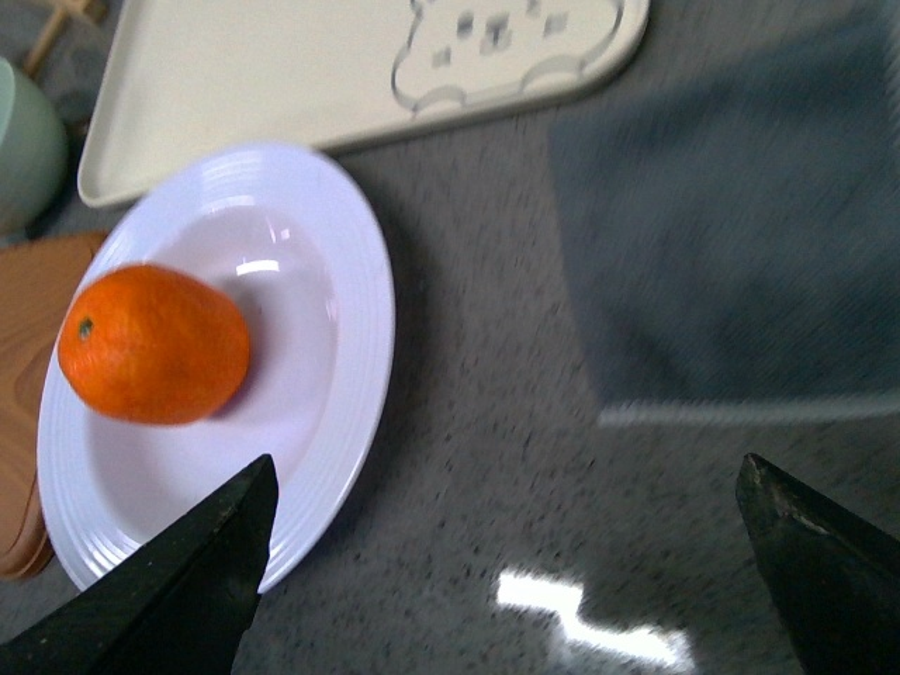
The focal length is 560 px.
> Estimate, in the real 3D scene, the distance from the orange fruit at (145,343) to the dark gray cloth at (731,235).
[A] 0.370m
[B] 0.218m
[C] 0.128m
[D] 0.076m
[B]
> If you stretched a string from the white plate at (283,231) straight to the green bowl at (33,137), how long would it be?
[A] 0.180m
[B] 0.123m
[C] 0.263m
[C]
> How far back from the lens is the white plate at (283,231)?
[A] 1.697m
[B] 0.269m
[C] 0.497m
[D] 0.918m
[B]
